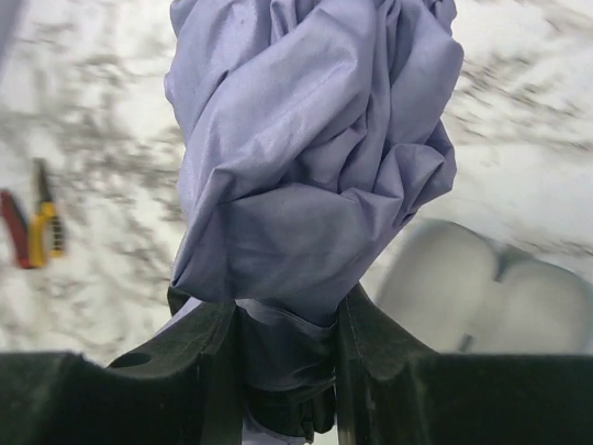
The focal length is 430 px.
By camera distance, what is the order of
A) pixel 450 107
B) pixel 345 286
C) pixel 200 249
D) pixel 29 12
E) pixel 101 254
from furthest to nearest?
pixel 29 12 → pixel 101 254 → pixel 450 107 → pixel 345 286 → pixel 200 249

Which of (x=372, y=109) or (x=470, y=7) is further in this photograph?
(x=470, y=7)

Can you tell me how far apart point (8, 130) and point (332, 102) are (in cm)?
79.7

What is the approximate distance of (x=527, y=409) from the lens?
0.102ft

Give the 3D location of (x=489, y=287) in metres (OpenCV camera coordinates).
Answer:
(0.151, 0.051, 0.331)

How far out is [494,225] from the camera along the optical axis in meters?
0.33

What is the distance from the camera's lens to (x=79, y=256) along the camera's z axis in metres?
0.59

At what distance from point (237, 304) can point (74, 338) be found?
0.56m

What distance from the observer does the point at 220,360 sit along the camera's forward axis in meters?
0.08

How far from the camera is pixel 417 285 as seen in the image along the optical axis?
35.9 centimetres

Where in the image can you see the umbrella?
(311, 119)

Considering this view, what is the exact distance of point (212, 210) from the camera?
87 mm

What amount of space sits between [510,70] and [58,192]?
23.27 inches

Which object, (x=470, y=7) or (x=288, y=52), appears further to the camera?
(x=470, y=7)

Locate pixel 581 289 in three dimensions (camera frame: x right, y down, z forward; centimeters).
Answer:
(20.5, 4.8, 30.0)

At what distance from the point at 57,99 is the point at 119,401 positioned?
72.5 cm

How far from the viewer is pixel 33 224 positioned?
2.068ft

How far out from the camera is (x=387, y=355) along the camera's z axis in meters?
0.07
